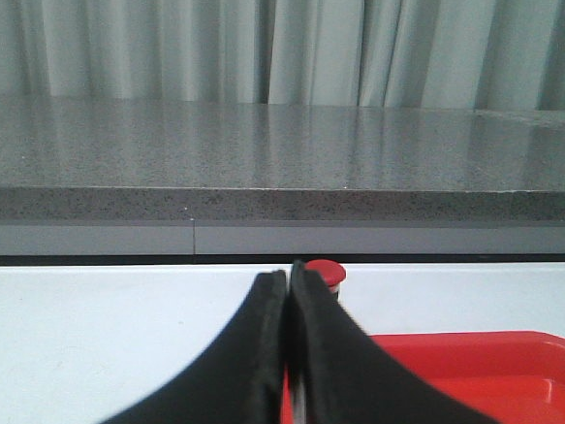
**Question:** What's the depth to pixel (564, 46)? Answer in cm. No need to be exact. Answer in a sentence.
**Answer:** In camera coordinates, pixel (564, 46) has a depth of 120 centimeters.

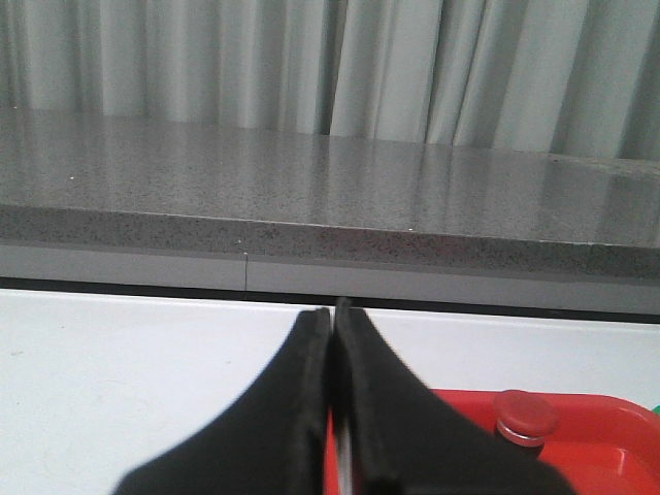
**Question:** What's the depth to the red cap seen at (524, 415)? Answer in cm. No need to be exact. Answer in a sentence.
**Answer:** In camera coordinates, the red cap seen at (524, 415) has a depth of 30 centimeters.

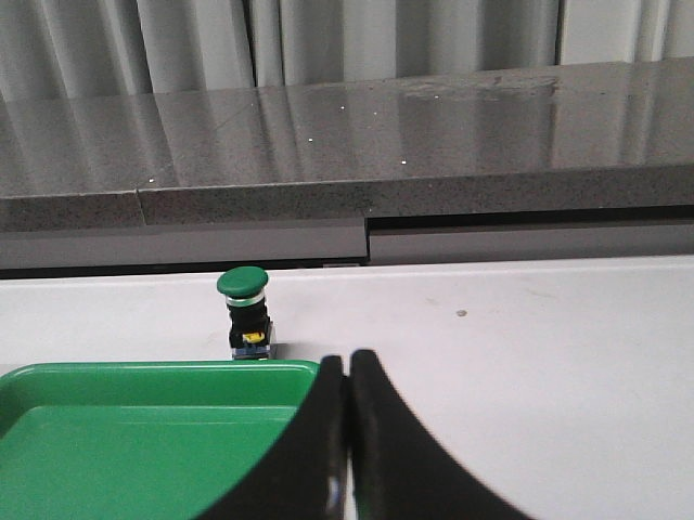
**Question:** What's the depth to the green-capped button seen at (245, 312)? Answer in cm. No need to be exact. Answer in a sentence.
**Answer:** In camera coordinates, the green-capped button seen at (245, 312) has a depth of 39 centimeters.

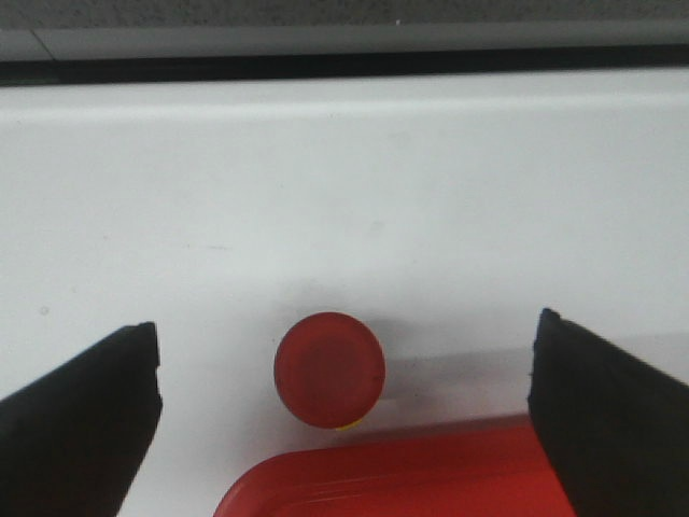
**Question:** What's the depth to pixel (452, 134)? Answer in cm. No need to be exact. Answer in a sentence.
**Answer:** In camera coordinates, pixel (452, 134) has a depth of 29 centimeters.

